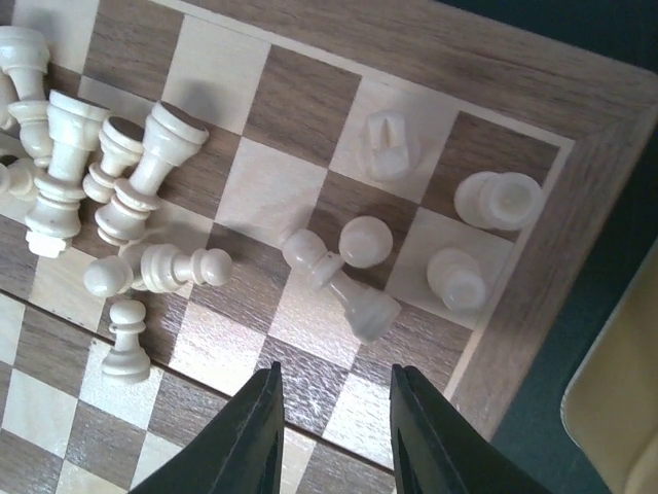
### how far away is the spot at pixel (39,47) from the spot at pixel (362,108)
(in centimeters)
Best guess: 10.6 centimeters.

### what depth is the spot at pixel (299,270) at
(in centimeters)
Close to 12.3 centimeters.

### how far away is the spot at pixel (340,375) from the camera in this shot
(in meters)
The camera is 0.136 meters from the spot at pixel (340,375).

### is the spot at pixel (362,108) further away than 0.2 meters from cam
No

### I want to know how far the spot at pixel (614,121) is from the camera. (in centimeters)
About 11.2 centimeters from the camera.

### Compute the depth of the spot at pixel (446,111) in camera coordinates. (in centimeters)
Estimated at 11.9 centimeters.

